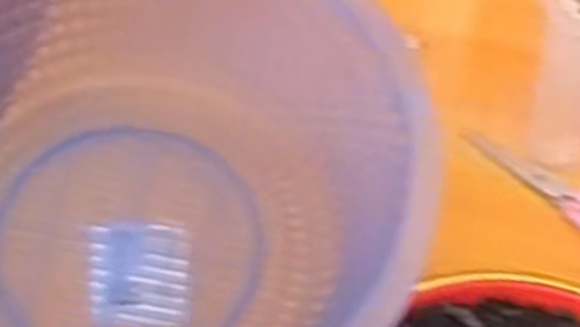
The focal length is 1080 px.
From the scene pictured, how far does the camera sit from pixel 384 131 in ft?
1.597

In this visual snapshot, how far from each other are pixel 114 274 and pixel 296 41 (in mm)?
148

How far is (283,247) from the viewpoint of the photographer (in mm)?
553

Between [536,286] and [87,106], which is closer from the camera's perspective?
[536,286]

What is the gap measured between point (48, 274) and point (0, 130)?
0.288 ft

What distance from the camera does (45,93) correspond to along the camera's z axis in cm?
58.2

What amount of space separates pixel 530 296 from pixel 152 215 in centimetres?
19.2

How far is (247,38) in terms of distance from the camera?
1.813ft

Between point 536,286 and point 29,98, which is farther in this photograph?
point 29,98

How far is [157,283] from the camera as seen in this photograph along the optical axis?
538 millimetres

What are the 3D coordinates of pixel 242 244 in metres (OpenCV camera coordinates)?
(-0.025, 0.042, 0.555)

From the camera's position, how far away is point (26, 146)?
57.4 centimetres

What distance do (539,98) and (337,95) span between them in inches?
4.82

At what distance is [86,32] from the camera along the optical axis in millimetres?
573

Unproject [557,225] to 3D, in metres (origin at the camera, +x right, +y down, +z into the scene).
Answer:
(0.136, 0.032, 0.569)

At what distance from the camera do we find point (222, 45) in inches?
22.03

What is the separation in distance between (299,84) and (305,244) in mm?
81

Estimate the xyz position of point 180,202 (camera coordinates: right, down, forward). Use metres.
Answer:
(-0.057, 0.021, 0.565)

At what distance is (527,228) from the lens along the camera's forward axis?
22.40 inches

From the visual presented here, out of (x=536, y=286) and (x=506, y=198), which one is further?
(x=506, y=198)
